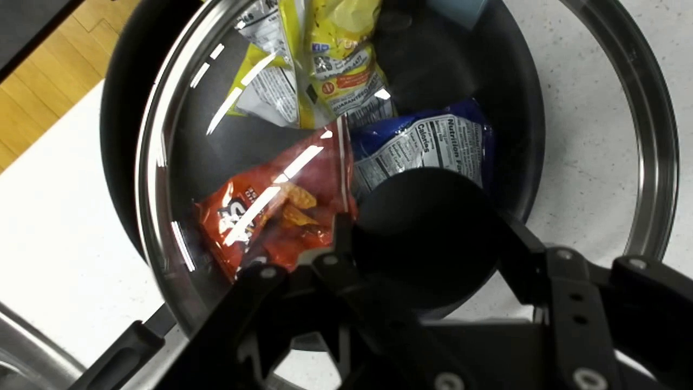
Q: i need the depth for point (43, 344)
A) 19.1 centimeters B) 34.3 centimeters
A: B) 34.3 centimeters
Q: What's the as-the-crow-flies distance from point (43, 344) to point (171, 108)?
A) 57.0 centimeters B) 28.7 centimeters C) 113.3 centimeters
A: B) 28.7 centimeters
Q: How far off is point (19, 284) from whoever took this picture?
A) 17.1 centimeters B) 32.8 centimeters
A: B) 32.8 centimeters
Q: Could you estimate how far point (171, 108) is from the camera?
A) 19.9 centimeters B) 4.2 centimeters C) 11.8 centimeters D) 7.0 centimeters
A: A) 19.9 centimeters
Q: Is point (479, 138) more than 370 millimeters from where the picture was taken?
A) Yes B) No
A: B) No
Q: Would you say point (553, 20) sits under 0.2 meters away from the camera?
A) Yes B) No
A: B) No
